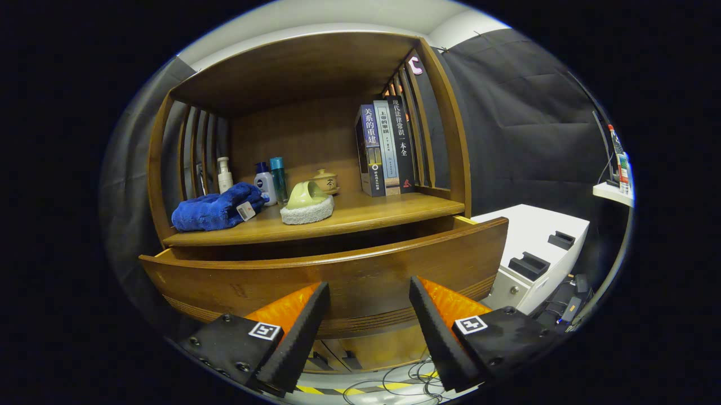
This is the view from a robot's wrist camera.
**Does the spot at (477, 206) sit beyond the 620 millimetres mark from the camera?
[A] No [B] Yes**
[B]

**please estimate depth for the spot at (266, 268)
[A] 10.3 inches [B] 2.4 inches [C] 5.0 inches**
[C]

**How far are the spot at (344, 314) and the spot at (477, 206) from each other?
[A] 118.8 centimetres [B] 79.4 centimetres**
[A]

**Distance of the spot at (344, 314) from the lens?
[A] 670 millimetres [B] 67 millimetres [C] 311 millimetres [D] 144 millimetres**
[D]

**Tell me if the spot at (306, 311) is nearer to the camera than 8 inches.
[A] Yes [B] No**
[A]

